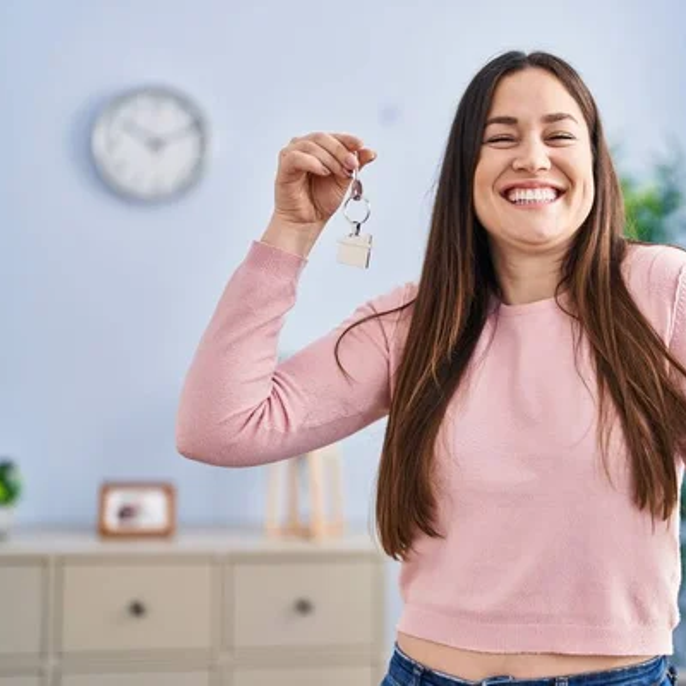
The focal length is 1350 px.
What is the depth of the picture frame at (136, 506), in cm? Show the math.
Edge pixels: (97, 509), (176, 509)
Physical span ≈ 20.4 cm
Apparent span = 176 - 97 = 79 px
Depth = focal length × physical span / apparent span = 1350 × 20.4 / 79 = 348.6 cm
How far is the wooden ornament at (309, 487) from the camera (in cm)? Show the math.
Edge pixels: (314, 450), (313, 540)
Physical span ≈ 23.9 cm
Apparent span = √((314 - 313)² + (540 - 450)²) = 90 px
Depth = focal length × physical span / apparent span = 1350 × 23.9 / 90 = 358.5 cm
